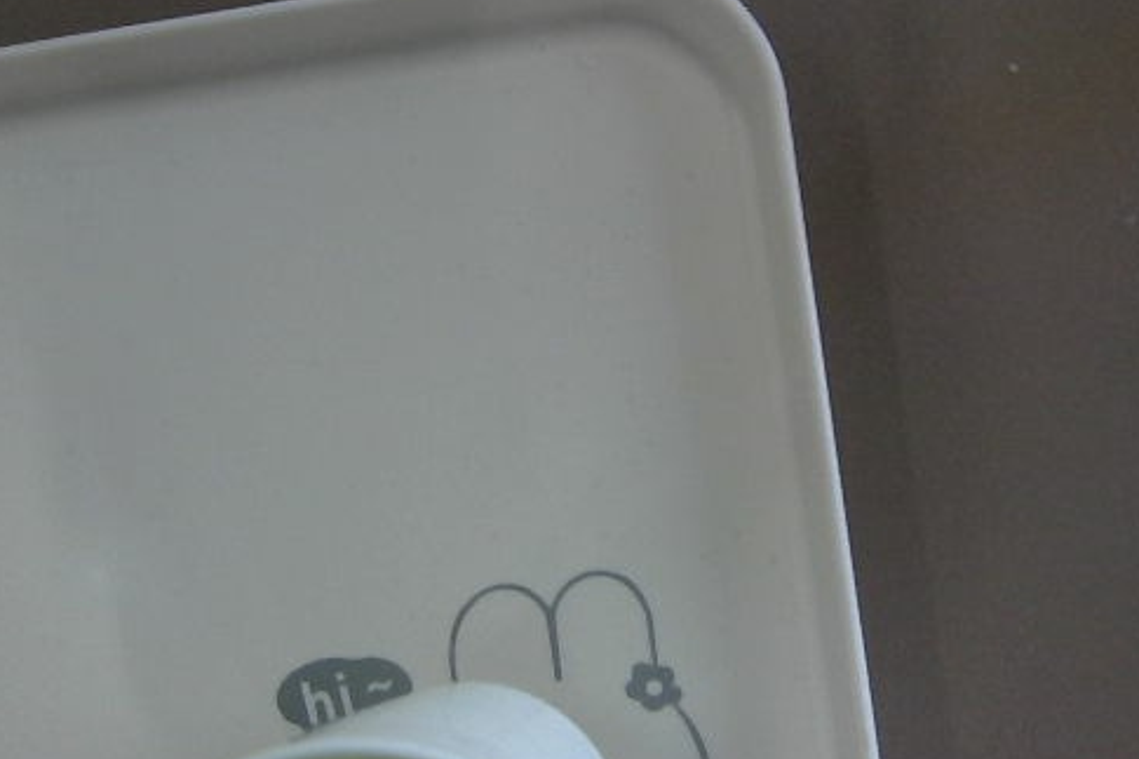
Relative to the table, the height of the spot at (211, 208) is 0 mm.
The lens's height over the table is 224 mm.
